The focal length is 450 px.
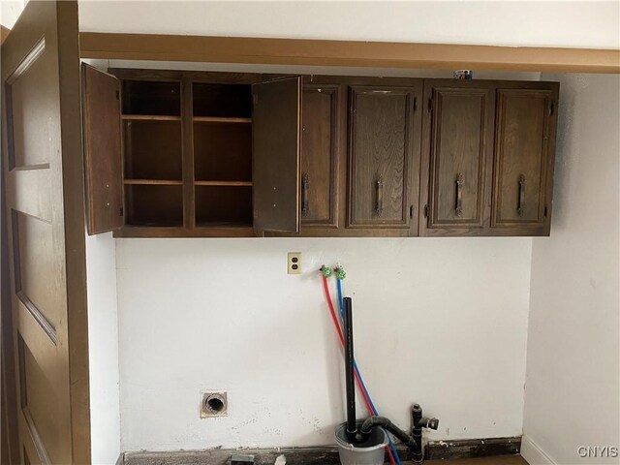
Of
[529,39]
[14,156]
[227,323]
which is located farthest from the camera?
[227,323]

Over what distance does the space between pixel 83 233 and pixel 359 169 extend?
54.0 inches

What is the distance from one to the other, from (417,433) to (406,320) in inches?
23.1

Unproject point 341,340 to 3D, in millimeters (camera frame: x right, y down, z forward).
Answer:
(163, 559, 2326)

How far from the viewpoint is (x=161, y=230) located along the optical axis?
195 cm

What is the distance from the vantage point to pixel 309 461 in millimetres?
2344

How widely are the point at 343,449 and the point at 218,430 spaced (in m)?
0.65

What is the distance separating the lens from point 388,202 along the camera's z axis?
6.57ft

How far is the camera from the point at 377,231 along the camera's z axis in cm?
201

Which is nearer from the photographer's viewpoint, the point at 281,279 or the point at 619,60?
the point at 619,60

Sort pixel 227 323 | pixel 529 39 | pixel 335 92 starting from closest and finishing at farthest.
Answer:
pixel 529 39, pixel 335 92, pixel 227 323

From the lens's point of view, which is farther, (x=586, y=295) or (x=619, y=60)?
(x=586, y=295)

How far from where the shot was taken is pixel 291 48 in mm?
1396

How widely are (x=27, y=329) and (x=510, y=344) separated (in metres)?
2.23

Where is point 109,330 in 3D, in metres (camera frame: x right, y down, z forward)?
(-0.94, 0.46, 2.12)

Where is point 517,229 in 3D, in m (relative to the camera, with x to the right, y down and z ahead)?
(0.97, -0.02, 2.09)

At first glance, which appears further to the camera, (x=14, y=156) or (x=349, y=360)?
(x=349, y=360)

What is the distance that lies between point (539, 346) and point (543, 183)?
85 centimetres

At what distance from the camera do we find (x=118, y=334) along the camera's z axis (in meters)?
2.23

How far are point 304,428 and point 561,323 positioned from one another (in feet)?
4.53

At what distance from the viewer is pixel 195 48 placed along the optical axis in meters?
1.38

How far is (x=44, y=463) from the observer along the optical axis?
1.00 m

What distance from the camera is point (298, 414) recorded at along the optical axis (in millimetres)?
2357
